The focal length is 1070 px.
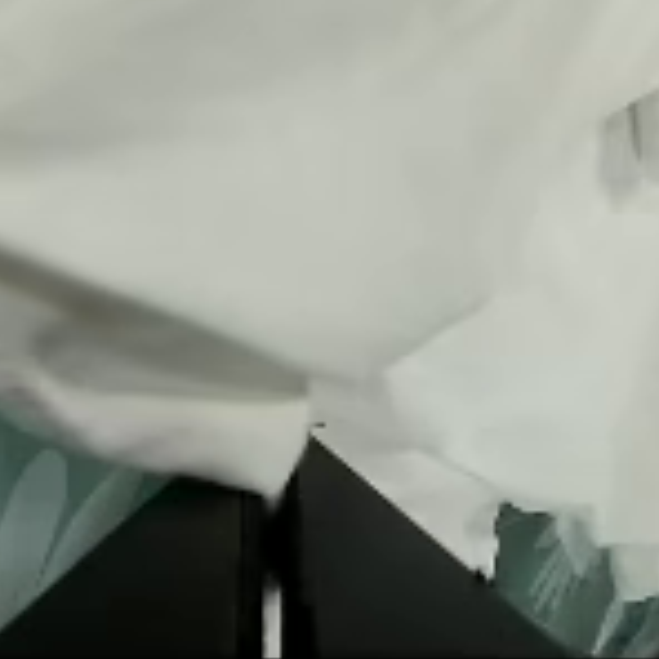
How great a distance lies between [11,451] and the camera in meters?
0.176

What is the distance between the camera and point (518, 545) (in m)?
0.394

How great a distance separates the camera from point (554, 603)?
45.8 cm

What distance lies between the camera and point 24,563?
0.618 ft
